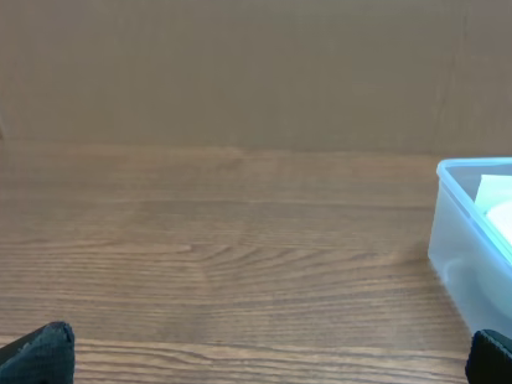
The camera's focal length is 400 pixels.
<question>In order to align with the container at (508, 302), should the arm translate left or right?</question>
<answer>right</answer>
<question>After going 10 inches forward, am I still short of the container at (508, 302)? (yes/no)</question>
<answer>no</answer>
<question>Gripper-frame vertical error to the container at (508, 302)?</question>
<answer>down 4.0 inches</answer>
